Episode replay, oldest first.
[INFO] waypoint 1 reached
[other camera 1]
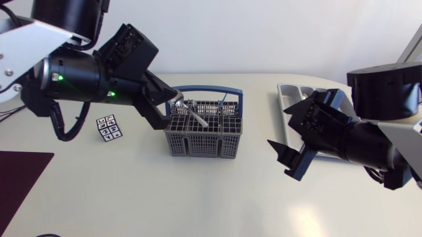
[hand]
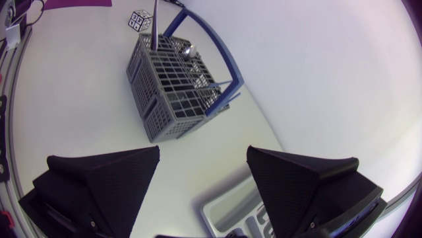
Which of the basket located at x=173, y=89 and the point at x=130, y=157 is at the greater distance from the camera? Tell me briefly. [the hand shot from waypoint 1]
My answer is the basket located at x=173, y=89.
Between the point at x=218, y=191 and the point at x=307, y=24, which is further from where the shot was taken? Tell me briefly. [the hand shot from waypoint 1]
The point at x=307, y=24 sits farther back.
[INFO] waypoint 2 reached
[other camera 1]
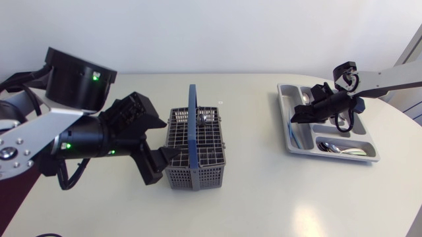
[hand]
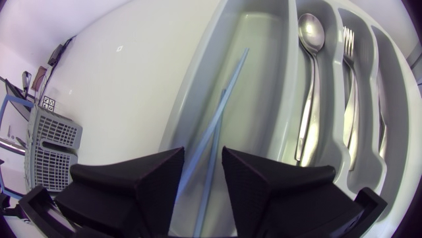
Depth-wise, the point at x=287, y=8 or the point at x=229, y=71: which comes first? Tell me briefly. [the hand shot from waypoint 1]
The closer one is the point at x=229, y=71.
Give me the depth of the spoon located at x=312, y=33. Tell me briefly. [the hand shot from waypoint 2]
It's 5.4 inches away.
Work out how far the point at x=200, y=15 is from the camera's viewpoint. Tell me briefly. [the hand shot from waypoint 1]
Estimated at 32.1 inches.
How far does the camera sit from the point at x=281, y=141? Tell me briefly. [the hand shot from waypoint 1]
The point at x=281, y=141 sits about 26.6 inches away.
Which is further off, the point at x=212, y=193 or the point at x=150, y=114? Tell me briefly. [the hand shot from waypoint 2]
The point at x=150, y=114, it's more distant.
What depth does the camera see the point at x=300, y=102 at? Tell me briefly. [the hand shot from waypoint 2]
Estimated at 5.4 inches.
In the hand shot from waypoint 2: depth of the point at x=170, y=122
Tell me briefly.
Around 4.9 inches.
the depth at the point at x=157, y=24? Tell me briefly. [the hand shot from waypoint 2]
It's roughly 10.3 inches from the lens.
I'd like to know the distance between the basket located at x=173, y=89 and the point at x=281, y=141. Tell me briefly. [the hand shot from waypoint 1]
25.2 inches or so.
